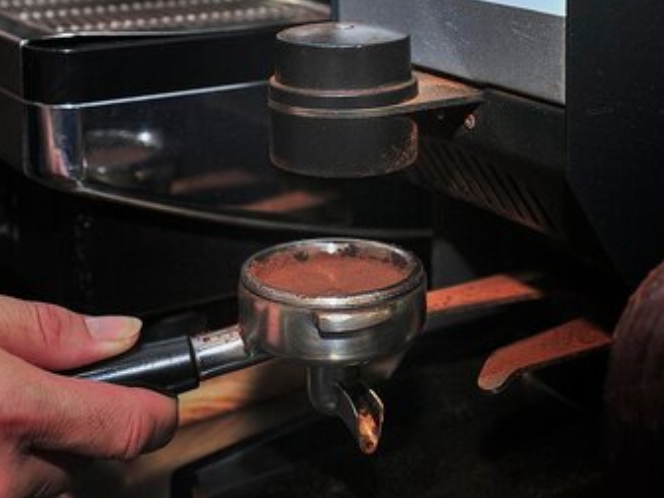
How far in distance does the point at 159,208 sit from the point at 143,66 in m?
0.10

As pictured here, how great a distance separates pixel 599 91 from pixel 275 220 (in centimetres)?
35

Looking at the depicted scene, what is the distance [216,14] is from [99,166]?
0.63ft

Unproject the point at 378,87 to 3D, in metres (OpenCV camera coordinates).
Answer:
(0.02, -0.08, 0.70)

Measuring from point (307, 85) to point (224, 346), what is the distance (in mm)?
146

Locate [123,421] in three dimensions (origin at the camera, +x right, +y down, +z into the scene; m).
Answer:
(-0.11, 0.09, 0.73)

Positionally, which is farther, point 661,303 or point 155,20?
point 155,20

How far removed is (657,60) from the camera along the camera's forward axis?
0.71 m

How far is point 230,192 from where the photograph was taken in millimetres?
974

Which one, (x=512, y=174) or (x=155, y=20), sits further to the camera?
(x=155, y=20)

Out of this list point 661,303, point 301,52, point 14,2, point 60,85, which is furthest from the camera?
point 14,2

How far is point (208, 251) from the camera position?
100 cm

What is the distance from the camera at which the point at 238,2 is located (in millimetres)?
1110

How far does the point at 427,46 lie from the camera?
784 mm

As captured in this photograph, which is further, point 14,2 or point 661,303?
point 14,2

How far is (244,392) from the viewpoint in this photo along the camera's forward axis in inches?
40.6

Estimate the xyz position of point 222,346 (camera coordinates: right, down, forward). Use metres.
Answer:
(-0.06, 0.05, 0.73)

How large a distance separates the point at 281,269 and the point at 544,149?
0.15 metres

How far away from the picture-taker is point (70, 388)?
28.1 inches

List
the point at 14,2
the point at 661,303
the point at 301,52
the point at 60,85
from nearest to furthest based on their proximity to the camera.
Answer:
the point at 661,303 → the point at 301,52 → the point at 60,85 → the point at 14,2

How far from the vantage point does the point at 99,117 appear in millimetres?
909

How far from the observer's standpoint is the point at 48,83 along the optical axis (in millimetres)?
897

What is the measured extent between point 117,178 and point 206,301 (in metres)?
0.13
